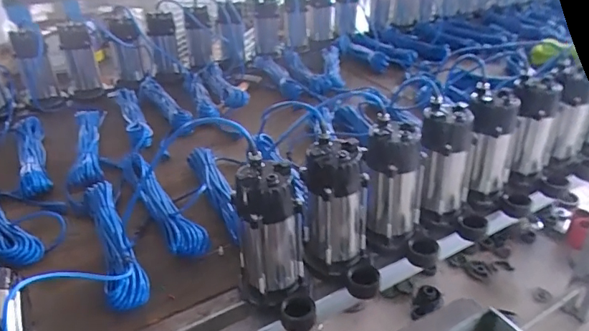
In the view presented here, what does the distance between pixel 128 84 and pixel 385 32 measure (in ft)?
3.26

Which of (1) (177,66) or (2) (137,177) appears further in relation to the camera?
(1) (177,66)

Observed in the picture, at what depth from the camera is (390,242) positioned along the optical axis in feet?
2.69

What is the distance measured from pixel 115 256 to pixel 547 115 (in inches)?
34.56

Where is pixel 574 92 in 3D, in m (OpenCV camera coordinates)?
(0.587, -0.154, 0.958)

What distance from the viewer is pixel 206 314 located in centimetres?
74.1

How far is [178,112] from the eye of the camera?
4.156 ft

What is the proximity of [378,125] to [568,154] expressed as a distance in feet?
1.73

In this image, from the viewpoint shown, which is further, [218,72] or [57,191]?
[218,72]

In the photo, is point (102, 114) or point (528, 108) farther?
point (102, 114)

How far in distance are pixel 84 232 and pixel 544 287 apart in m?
1.61

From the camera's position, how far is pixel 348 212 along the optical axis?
2.403 ft

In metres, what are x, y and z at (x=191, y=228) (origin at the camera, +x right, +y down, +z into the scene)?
(-0.190, 0.117, 0.846)

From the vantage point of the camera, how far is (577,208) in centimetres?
206.0

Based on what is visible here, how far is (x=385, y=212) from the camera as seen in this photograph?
0.83 metres

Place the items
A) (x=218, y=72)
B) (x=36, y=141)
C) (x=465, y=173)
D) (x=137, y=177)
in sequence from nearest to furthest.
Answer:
(x=465, y=173)
(x=137, y=177)
(x=36, y=141)
(x=218, y=72)

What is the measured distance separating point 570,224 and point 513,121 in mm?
1338

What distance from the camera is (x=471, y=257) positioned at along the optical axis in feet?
6.08

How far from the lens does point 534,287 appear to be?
5.641 feet

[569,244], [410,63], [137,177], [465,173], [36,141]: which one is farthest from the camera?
[569,244]

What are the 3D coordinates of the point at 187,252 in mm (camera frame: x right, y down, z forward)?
(-198, 161, 842)

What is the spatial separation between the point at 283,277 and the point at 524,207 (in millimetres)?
508

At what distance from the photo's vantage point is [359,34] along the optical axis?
191.3 cm
